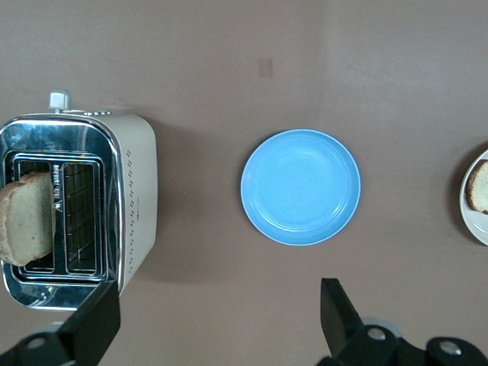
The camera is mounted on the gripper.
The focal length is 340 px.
(1) Okay, the slice located at column 23, row 223 versus the blue plate: which one's closer to the camera?
Solution: Should be the slice.
(2) What's the depth of the toaster in this frame? Use inches. Round it.
Solution: Approximately 16 in.
(3) Any idea how wide the blue plate is? Use inches. Round it.
Solution: About 8 in, judging by the image.
